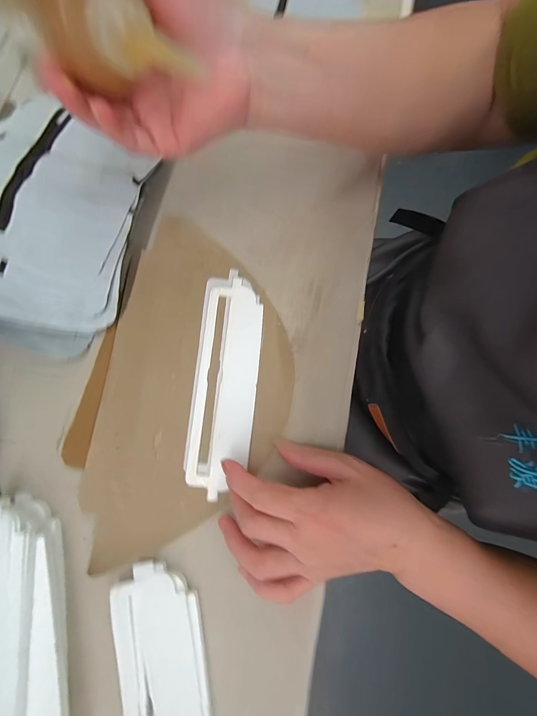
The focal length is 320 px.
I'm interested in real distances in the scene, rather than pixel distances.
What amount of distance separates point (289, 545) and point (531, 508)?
0.151 m

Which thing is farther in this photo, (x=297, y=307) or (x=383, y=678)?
(x=383, y=678)

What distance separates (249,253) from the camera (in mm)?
302

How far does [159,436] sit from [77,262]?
0.163m

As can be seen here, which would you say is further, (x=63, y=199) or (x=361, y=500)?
(x=63, y=199)

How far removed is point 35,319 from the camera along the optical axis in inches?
10.69

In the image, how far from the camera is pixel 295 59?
0.675 ft

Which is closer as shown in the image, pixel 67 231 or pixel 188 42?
pixel 188 42

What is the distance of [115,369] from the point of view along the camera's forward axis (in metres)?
0.283

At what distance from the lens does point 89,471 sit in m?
0.262

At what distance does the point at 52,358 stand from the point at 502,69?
416 millimetres

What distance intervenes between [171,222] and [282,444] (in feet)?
0.737

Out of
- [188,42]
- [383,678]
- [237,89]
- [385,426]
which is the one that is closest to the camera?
[188,42]

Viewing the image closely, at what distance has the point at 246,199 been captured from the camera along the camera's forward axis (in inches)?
11.70

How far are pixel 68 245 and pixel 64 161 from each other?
7.7cm

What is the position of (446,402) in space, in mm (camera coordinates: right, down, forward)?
(133, 33, 237)

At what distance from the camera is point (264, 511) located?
218 mm

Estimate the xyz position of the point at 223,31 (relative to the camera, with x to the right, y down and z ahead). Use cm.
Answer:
(-2.6, -19.1, 18.5)

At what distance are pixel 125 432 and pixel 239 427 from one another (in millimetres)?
98

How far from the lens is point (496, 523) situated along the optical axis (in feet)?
0.688

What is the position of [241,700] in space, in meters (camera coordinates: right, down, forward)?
(-0.022, 0.281, 0.261)

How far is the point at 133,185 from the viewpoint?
0.275 meters

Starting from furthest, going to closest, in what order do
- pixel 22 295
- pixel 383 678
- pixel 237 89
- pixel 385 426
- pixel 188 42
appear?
pixel 383 678, pixel 385 426, pixel 22 295, pixel 237 89, pixel 188 42
